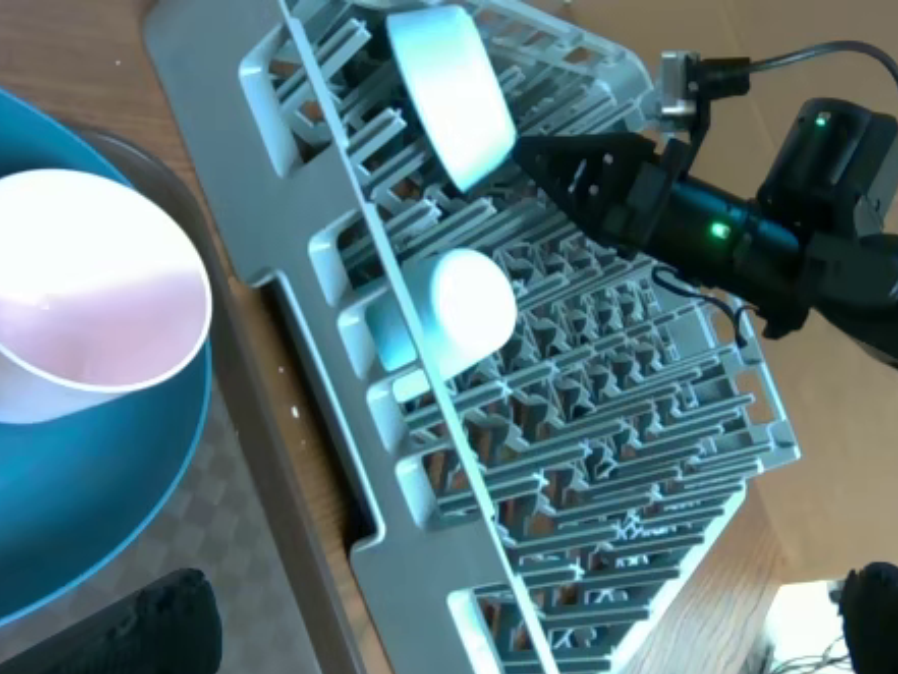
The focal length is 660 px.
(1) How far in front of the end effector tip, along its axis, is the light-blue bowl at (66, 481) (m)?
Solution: Approximately 0.138 m.
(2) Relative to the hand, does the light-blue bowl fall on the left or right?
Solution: Left.
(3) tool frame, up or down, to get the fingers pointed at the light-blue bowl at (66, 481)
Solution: Down.
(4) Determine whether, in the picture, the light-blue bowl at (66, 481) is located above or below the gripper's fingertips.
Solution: Above.
